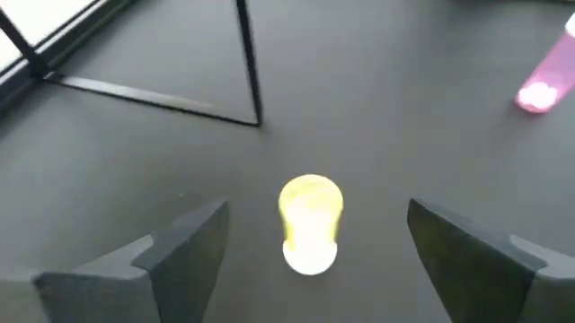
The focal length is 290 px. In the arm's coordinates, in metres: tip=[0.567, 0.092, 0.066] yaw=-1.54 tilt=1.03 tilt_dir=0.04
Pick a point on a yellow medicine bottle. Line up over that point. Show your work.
Yellow medicine bottle: pixel (309, 208)
Going straight down, the gripper lands at: (316, 215)
Offset right in the picture ≈ -0.003 m
Offset up in the picture ≈ 0.002 m
Picture right, in the arm's axes = (cos(yaw), sin(yaw)) = (cos(-1.54), sin(-1.54)) = (0.031, -1.000)
Picture up, in the arm's axes = (-sin(yaw), cos(yaw)) = (1.000, 0.031)
Move = offset right × picture right + offset up × picture up = -0.003 × (0.031, -1.000) + 0.002 × (1.000, 0.031) = (0.002, 0.003) m
Target = tip + move = (0.567, 0.092) + (0.002, 0.003) = (0.569, 0.095) m
Length of the move = √(0.002² + 0.003²) = 0.004 m
Lined up already (within 0.02 m)? 0.004 < 0.02, so yes
